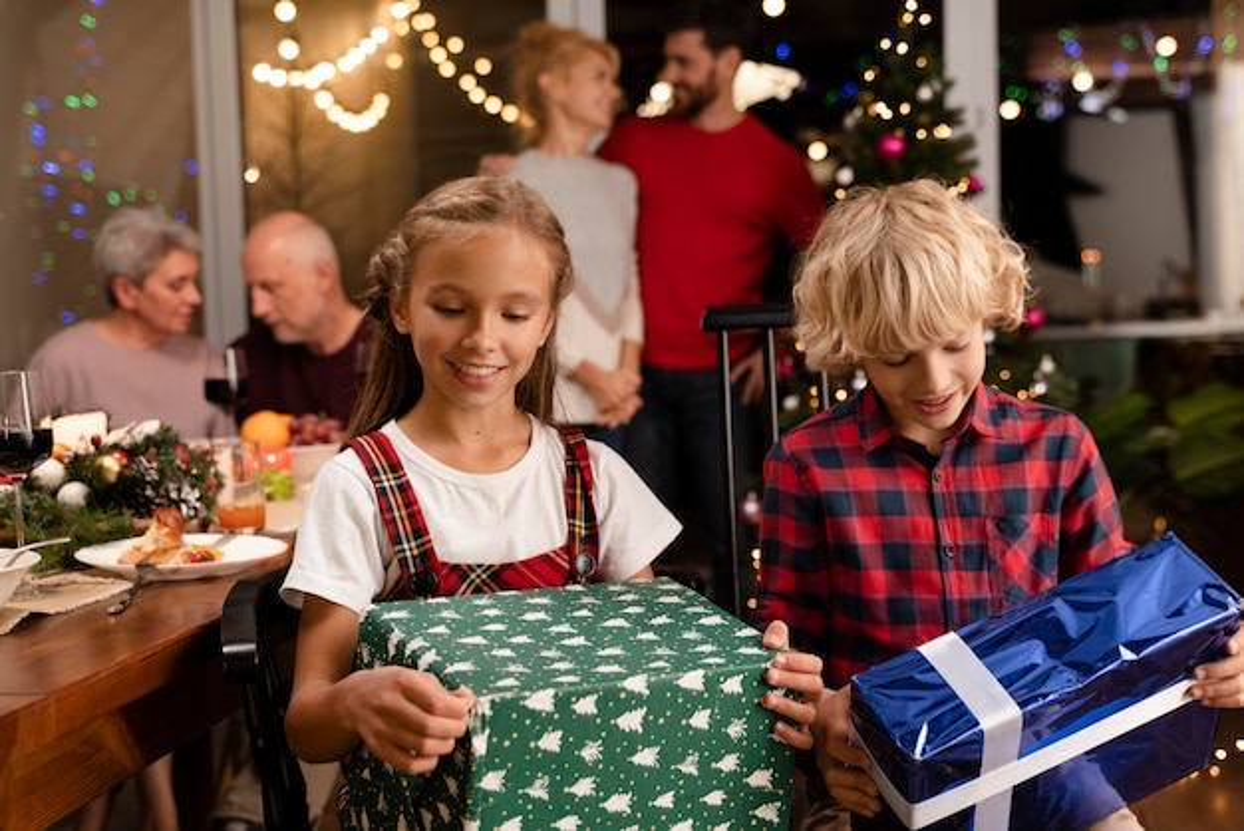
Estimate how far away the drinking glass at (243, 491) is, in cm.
237.5
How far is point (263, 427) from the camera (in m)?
2.670
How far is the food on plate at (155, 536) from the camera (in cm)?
191.3
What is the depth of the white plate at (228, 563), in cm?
194.2
